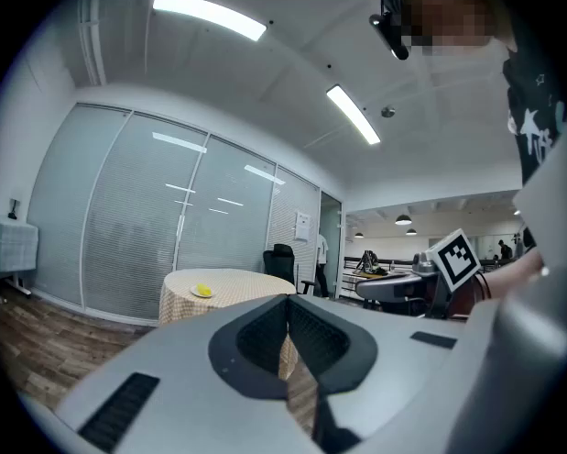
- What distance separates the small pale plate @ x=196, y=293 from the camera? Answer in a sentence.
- From the viewpoint of this photo, the small pale plate @ x=196, y=293 is 0.60 m away.
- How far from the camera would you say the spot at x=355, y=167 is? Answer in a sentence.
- The depth at the spot at x=355, y=167 is 3.26 m.
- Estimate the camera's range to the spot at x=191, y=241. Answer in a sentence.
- The photo places the spot at x=191, y=241 at a depth of 1.33 m.
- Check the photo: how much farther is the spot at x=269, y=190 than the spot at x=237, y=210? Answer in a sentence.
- The difference in camera distance, the spot at x=269, y=190 minus the spot at x=237, y=210, is 0.30 m.
